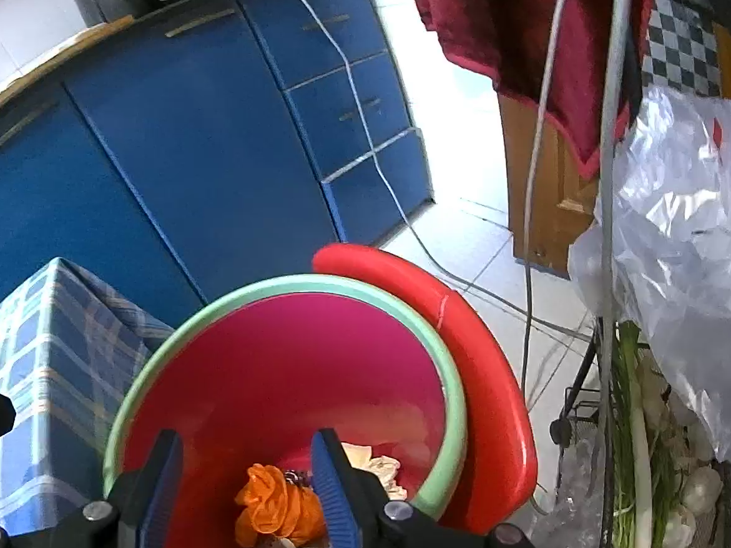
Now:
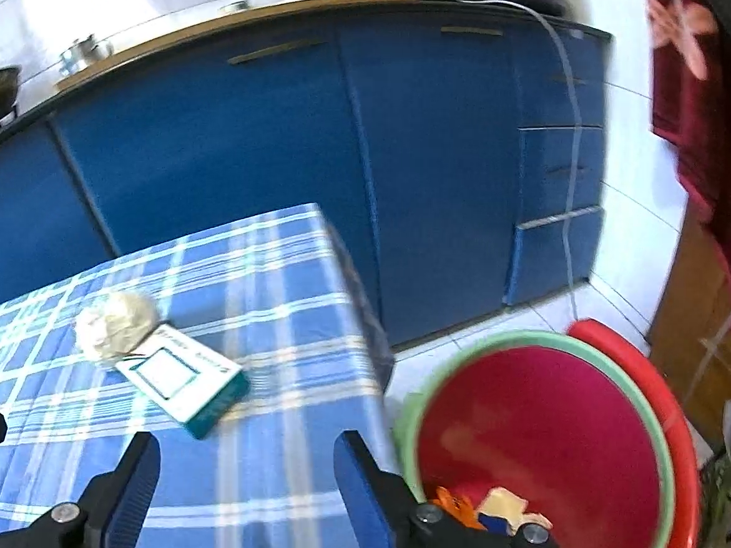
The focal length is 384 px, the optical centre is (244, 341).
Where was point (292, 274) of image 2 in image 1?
[21, 331]
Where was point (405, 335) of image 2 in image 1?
hidden
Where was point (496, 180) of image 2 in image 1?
[278, 150]
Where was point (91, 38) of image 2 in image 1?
out of view
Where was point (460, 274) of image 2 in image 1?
[279, 250]
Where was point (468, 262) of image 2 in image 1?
[282, 236]
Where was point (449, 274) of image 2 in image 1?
[268, 255]
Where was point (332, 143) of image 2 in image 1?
[95, 187]
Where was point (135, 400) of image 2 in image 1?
out of view
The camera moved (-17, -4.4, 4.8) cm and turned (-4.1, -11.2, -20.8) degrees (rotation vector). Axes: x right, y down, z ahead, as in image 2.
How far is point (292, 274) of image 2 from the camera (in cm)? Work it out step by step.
In image 1: (21, 331)
Lens distortion: too large to triangulate
Estimated depth ≈ 31.4 cm
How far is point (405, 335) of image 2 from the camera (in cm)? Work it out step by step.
In image 1: hidden, so can't triangulate
Estimated depth ≈ 86.9 cm
